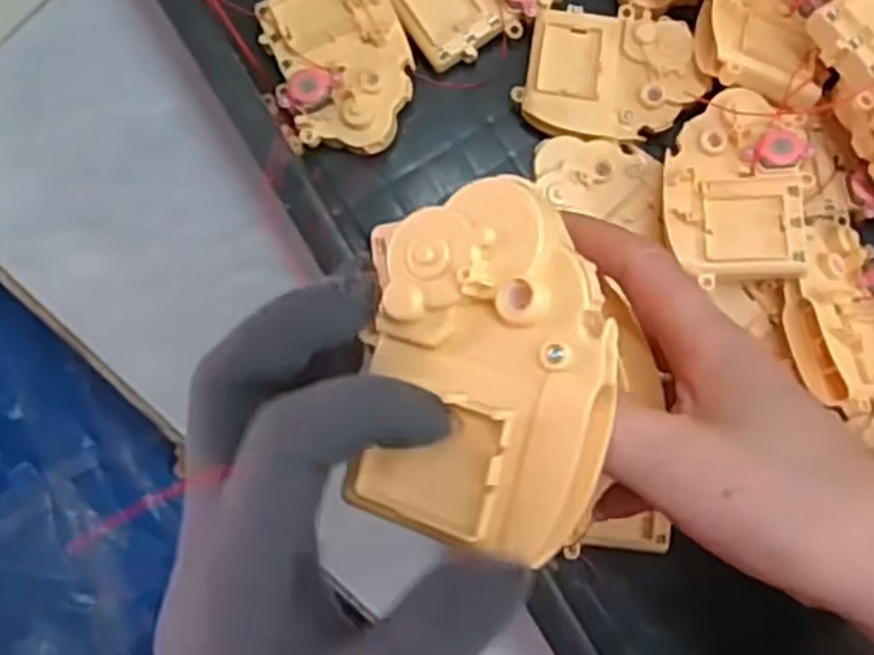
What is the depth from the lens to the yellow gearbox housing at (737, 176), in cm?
43.9
